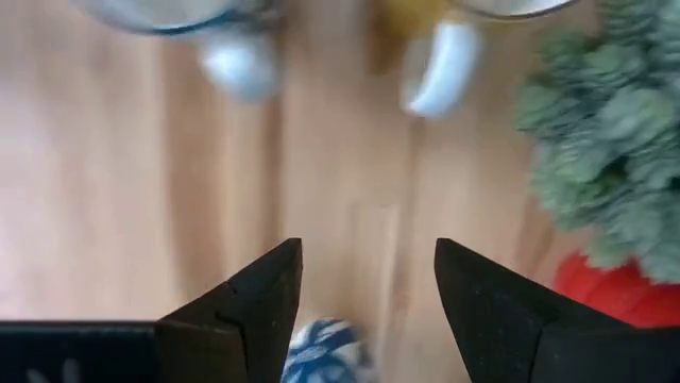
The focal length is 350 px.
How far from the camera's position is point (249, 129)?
0.24 m

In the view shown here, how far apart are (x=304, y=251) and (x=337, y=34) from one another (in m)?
0.16

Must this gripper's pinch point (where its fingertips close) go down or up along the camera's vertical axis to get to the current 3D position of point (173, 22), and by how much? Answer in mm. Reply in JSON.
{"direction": "up", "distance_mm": 83}

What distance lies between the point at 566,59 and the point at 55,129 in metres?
0.32

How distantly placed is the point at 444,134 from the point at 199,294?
0.750 feet

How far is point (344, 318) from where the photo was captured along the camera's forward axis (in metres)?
0.28

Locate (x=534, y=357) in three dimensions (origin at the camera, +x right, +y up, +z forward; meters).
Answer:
(0.035, -0.030, 0.062)

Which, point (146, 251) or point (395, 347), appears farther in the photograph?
point (395, 347)

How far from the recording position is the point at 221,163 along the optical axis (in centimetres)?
25.0

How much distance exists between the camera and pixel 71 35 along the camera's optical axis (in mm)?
227

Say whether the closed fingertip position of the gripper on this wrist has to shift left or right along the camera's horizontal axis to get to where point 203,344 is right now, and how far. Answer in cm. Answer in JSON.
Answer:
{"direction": "left", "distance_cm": 2.8}

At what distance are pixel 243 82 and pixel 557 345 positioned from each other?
13.7 cm

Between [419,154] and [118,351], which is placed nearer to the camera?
[118,351]

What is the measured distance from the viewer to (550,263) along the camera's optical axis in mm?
273

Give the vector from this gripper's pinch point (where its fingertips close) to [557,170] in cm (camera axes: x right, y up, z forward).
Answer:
(9.4, 3.1, 5.5)

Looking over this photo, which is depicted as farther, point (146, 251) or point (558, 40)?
point (146, 251)

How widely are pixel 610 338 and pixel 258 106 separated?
230 millimetres

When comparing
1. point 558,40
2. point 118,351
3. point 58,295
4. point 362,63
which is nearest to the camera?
point 118,351

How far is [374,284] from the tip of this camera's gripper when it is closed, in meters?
0.18

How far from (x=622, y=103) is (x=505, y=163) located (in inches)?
4.92

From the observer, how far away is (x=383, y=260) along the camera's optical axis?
0.27 meters

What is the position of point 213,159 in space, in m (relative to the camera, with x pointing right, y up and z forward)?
(-0.094, 0.026, 0.249)

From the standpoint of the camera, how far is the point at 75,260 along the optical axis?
0.27 m

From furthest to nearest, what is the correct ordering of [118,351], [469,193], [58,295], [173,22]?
[58,295], [469,193], [173,22], [118,351]

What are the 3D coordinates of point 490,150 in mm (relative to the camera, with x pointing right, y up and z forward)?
(108, 32, 249)

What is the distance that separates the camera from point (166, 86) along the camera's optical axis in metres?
0.24

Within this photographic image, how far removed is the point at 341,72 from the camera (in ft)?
0.77
